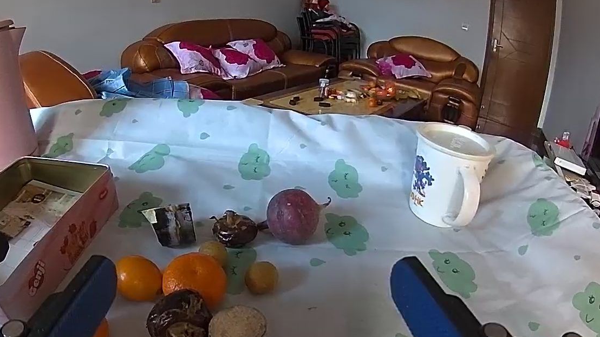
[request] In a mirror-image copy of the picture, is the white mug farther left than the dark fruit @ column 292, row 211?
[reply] Yes.
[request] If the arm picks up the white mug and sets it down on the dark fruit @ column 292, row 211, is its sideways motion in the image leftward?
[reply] Yes.
